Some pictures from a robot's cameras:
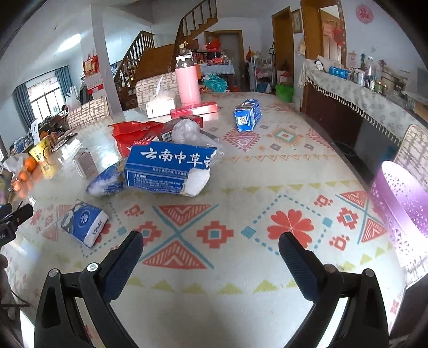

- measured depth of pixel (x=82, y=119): 29.2 inches
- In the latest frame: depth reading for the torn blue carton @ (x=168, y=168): 7.0 inches
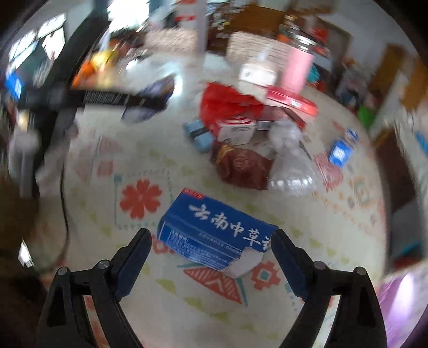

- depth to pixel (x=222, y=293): 5.2 inches
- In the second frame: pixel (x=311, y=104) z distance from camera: 12.3 inches
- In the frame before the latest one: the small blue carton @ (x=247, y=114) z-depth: 11.8 inches
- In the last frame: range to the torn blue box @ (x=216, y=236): 5.1 inches
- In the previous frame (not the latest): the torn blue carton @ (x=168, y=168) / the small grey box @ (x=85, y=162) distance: 9.2 inches
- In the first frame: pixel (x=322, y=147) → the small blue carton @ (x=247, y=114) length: 6.6 inches
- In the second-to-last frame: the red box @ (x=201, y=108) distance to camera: 16.9 inches
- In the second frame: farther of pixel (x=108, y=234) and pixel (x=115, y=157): Pixel (x=115, y=157)
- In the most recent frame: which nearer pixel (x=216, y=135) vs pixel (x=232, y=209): Pixel (x=232, y=209)
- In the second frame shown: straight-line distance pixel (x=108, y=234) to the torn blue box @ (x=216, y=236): 4.8 inches
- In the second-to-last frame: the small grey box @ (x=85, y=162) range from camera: 10.5 inches
